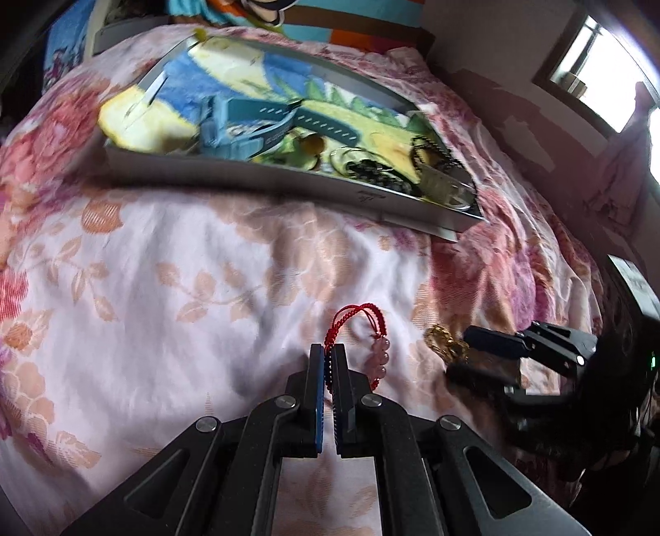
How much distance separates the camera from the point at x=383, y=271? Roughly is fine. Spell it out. eighteen centimetres
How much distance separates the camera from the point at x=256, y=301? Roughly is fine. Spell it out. twelve centimetres
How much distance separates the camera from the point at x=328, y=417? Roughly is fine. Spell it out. eleven centimetres
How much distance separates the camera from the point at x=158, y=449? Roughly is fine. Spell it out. seven centimetres
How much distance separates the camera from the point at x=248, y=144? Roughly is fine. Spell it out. thirteen centimetres
